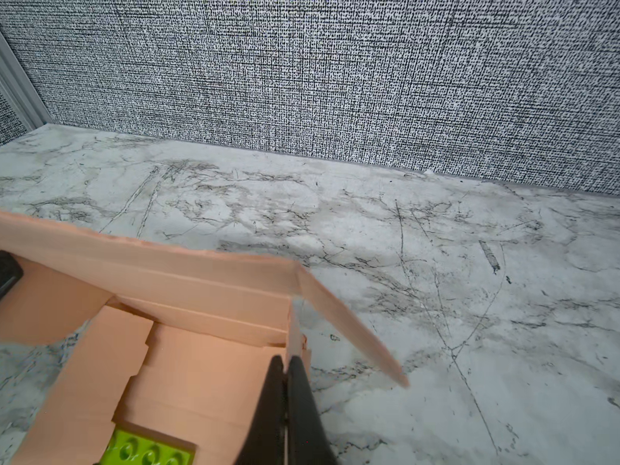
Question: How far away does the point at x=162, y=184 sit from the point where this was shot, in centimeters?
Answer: around 38.1 centimeters

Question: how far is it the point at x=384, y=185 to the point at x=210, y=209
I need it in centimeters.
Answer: around 25.5 centimeters

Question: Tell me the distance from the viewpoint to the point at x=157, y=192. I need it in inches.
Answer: around 14.5 inches

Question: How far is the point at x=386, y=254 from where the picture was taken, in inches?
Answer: around 12.2 inches

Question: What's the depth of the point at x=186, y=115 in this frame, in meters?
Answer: around 0.484 meters

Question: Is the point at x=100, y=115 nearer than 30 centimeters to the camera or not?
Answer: no

